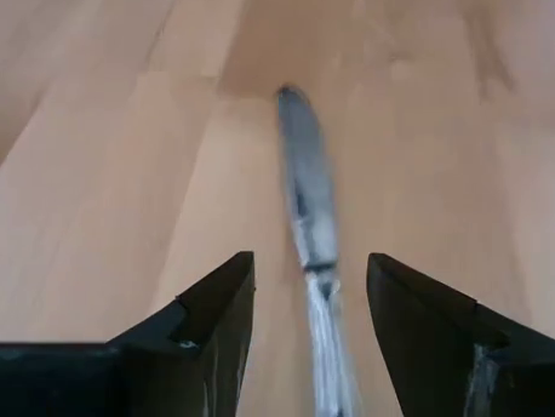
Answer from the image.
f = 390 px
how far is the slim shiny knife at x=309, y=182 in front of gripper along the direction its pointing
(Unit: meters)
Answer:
Roughly 0.079 m.
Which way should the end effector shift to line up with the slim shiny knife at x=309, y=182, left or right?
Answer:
Right.
